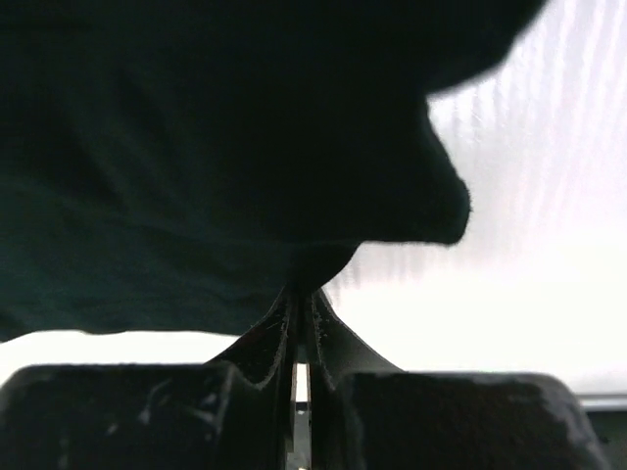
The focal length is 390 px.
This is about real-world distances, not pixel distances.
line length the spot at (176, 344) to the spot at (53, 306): 0.056 metres
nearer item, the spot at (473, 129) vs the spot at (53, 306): The spot at (473, 129)
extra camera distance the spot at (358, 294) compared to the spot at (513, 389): 0.120 metres
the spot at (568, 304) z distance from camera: 0.150 metres
